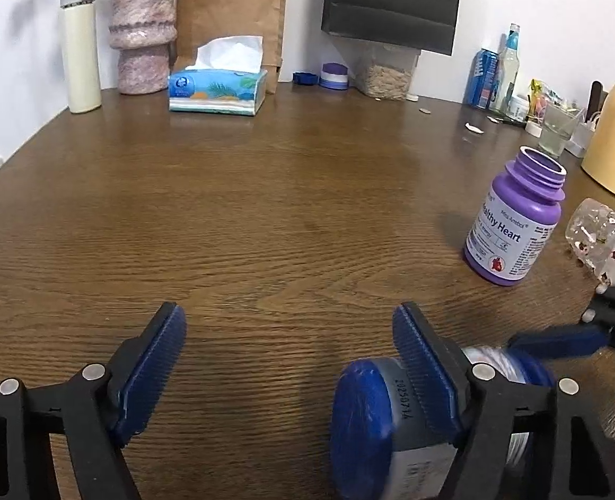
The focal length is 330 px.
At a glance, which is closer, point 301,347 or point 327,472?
point 327,472

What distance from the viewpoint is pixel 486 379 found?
7.0 centimetres

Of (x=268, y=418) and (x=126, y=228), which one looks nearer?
(x=268, y=418)

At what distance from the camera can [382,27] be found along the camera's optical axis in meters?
0.474

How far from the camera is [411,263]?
0.237m

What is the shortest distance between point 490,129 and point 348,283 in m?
0.578

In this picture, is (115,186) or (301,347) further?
(115,186)

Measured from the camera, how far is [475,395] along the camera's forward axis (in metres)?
0.068

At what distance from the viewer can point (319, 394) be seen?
0.508 feet

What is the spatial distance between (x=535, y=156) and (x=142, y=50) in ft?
1.936

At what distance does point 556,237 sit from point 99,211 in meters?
0.466

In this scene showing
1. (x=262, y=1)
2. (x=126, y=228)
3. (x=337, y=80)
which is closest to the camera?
(x=126, y=228)

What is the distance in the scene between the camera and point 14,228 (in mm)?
200

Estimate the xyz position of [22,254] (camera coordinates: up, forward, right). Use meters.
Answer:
(-0.010, 0.183, -0.222)

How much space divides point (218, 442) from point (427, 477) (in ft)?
0.305

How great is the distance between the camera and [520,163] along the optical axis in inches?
7.40

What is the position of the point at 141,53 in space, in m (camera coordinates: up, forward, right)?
(0.340, 0.441, -0.290)

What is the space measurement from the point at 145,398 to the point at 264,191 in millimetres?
234

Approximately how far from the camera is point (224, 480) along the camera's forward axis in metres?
0.115

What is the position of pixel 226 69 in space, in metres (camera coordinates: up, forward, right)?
(0.264, 0.418, -0.118)

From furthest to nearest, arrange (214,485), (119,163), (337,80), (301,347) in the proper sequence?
(337,80) → (119,163) → (301,347) → (214,485)

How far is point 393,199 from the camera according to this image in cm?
30.2

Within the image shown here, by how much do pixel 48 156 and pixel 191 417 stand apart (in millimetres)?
363
